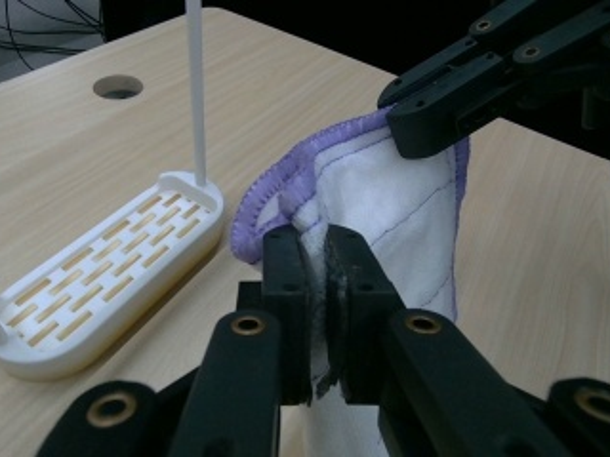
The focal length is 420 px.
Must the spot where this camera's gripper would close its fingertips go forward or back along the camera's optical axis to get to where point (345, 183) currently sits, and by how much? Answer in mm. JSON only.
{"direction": "forward", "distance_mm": 24}

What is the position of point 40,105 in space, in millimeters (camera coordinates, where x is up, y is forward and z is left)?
(115, 368, 247)

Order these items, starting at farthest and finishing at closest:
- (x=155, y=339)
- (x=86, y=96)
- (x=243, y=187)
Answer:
(x=86, y=96), (x=243, y=187), (x=155, y=339)

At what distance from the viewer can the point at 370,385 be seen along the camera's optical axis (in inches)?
2.73

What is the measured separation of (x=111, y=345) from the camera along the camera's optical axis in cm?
23.0

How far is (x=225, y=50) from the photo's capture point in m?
0.497

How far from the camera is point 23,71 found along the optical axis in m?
1.489

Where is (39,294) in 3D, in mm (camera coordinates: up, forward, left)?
(-38, 230, 155)

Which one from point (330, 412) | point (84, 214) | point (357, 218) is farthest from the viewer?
point (84, 214)

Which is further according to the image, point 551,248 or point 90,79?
point 90,79

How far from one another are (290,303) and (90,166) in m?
0.315

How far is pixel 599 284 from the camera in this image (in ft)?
1.084

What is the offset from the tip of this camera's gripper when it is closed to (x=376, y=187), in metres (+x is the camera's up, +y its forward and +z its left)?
(0.021, 0.029, -0.022)

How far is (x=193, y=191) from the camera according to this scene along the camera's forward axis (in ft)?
0.970

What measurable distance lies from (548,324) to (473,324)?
0.183 feet

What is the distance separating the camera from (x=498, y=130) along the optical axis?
0.464 metres

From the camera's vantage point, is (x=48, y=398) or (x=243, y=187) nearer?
(x=48, y=398)

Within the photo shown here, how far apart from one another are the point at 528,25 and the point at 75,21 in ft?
6.999

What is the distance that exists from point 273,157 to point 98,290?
0.625 feet

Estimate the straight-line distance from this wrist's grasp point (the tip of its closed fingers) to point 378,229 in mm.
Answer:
31

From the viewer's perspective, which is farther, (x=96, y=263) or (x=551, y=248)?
(x=551, y=248)

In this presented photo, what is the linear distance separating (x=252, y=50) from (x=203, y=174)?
0.288 metres

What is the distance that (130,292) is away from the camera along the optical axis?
229 millimetres

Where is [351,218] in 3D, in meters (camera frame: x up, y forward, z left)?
(0.003, 0.132, -0.014)

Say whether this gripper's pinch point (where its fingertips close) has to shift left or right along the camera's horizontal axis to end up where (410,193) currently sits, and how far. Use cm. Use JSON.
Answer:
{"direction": "right", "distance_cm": 3.5}

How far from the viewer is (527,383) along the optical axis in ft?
0.860

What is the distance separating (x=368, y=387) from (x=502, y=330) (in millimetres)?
251
